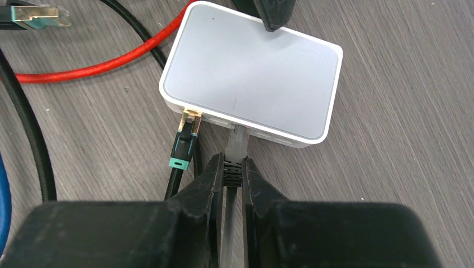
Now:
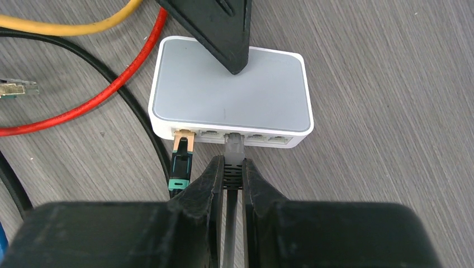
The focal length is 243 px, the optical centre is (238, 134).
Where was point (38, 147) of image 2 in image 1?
[56, 98]
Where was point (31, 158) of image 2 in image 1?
[47, 109]
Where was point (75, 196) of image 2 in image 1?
[89, 156]
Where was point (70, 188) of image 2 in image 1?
[85, 146]
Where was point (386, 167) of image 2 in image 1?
[413, 150]
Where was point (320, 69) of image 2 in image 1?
[347, 46]
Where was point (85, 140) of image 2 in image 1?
[107, 95]
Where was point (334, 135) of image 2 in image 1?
[361, 113]
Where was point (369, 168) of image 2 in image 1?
[396, 150]
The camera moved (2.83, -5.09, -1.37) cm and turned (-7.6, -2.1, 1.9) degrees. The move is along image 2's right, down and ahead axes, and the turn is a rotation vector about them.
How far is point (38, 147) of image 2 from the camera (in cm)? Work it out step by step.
Match in image 1: (56, 98)
Lens distortion: small
Without the rotation = (56, 98) rotated by (7.6, 2.1, -1.9) degrees = (63, 72)
Parallax in y = 72 - 147 = -75 px
Pixels from centre = 72 - 134 = -62 px
Depth = (focal length * move down - pixels from centre * move ahead) / parallax = (243 * (-5.09) - (-62) * (-1.37)) / (-75) = (-1236.87 - 84.94) / (-75) = -1321.81 / (-75) = 17.6 cm
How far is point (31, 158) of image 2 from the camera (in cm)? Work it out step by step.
Match in image 1: (47, 109)
Lens distortion: small
Without the rotation = (47, 109) rotated by (7.6, 2.1, -1.9) degrees = (56, 83)
Parallax in y = 83 - 158 = -75 px
Pixels from centre = 83 - 134 = -51 px
Depth = (focal length * move down - pixels from centre * move ahead) / parallax = (243 * (-5.09) - (-51) * (-1.37)) / (-75) = (-1236.87 - 69.87) / (-75) = -1306.74 / (-75) = 17.4 cm
